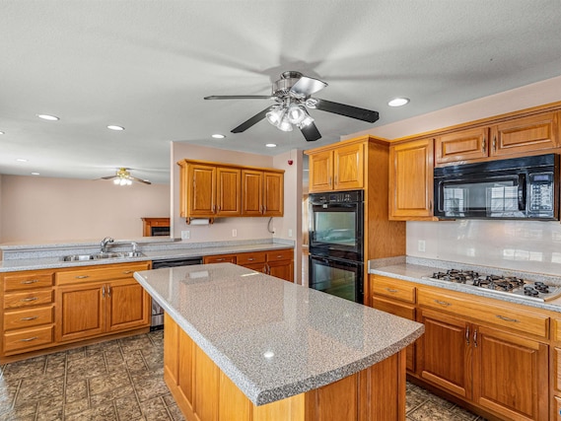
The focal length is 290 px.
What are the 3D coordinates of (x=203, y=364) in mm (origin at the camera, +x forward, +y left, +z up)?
(1621, 422, -846)

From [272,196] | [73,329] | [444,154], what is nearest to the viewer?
[444,154]

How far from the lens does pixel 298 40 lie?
1.66 meters

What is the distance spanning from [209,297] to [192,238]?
270 centimetres

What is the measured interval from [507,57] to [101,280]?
3984mm

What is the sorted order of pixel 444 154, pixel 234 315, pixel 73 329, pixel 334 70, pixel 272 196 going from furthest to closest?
pixel 272 196 → pixel 73 329 → pixel 444 154 → pixel 334 70 → pixel 234 315

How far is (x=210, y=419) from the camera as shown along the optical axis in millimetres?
1555

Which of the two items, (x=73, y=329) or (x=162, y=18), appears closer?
(x=162, y=18)

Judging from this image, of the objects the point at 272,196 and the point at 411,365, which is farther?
the point at 272,196

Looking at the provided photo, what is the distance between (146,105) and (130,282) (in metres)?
1.92

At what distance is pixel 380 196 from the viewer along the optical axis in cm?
282

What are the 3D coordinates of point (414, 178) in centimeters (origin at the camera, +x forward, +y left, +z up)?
(266, -122, 29)

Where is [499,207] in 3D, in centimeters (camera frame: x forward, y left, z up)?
(209, -158, 2)

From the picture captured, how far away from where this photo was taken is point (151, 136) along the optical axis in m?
3.81

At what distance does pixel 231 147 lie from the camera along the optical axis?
4372 millimetres

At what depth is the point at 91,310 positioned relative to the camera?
10.2ft

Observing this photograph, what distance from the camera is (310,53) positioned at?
5.87ft

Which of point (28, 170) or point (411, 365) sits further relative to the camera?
point (28, 170)

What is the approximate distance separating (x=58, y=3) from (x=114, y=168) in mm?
5632

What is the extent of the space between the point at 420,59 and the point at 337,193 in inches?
55.0

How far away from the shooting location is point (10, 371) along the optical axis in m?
2.66

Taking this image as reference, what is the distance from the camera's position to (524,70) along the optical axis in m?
2.00

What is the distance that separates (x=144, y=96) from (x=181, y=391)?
7.58ft
